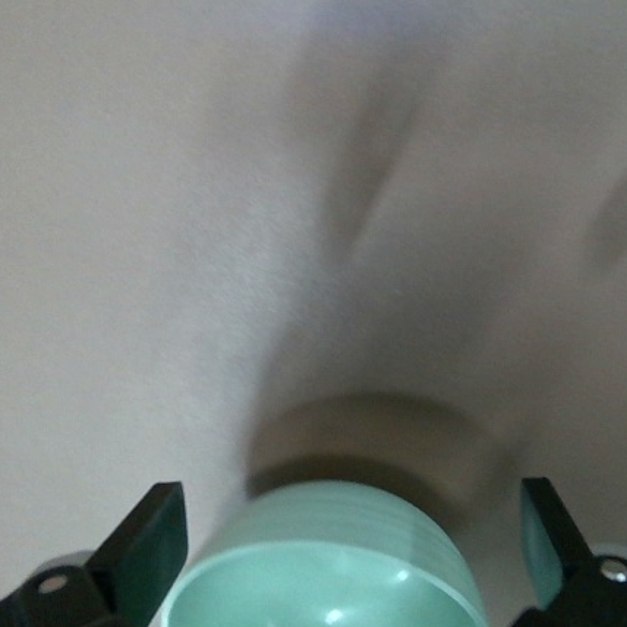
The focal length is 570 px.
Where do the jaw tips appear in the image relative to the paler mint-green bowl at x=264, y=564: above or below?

Above.

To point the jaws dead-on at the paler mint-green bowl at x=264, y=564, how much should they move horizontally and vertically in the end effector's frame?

1.9 in left, 3.2 in down.

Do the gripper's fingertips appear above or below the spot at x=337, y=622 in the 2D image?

Above.

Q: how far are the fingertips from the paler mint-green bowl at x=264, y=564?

5.1 in.

